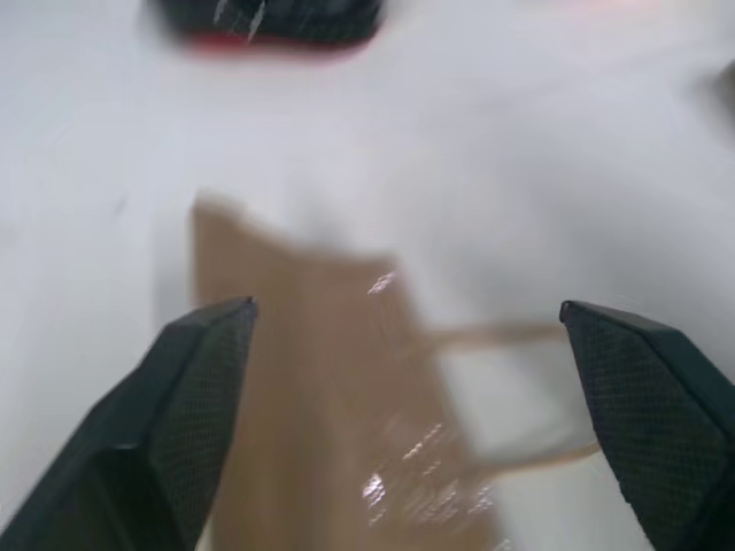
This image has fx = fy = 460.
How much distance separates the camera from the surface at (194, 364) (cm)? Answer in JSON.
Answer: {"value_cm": 6.8}
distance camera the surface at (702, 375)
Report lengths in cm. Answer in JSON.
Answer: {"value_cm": 6.5}
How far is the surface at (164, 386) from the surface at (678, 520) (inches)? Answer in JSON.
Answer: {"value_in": 3.0}
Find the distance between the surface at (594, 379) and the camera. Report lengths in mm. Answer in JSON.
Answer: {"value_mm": 89}
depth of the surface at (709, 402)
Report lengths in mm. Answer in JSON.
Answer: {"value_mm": 61}
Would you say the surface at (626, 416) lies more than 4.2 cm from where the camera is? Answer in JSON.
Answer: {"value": true}
